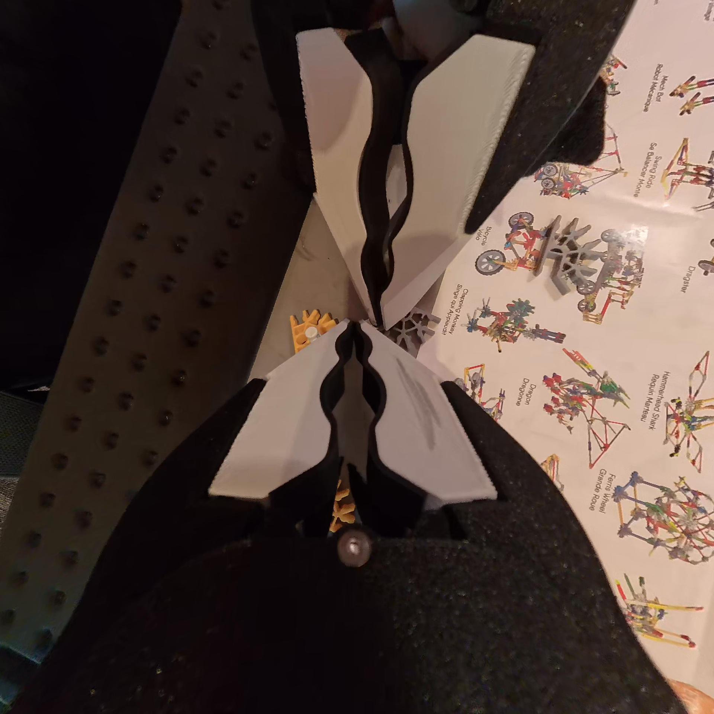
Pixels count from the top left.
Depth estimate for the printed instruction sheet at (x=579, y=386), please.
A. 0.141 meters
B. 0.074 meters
A.

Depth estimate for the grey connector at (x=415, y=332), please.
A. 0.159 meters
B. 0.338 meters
A.

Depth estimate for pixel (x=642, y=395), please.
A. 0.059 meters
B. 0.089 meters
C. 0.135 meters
C.

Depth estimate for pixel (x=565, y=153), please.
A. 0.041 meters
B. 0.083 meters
B.

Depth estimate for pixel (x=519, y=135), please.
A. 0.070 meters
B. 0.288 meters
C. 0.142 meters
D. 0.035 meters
A.

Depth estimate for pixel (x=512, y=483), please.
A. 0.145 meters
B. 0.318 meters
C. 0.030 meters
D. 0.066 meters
D.

